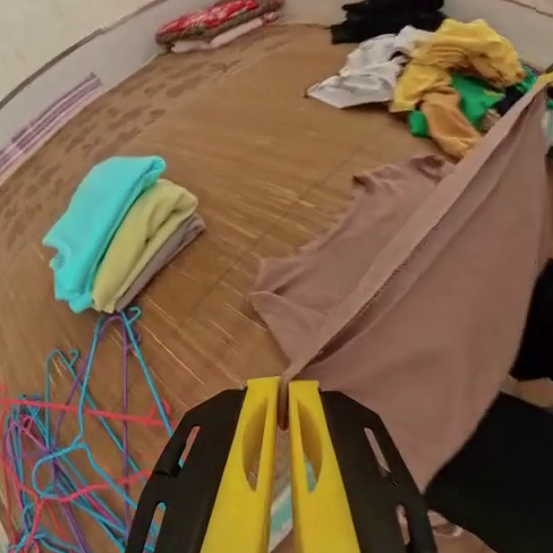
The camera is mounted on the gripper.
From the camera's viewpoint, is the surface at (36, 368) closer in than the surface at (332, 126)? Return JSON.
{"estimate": true}
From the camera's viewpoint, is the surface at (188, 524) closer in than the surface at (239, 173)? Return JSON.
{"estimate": true}
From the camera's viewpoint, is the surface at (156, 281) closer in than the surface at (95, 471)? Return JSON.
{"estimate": false}
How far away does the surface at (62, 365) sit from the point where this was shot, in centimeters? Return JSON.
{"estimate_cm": 46.7}
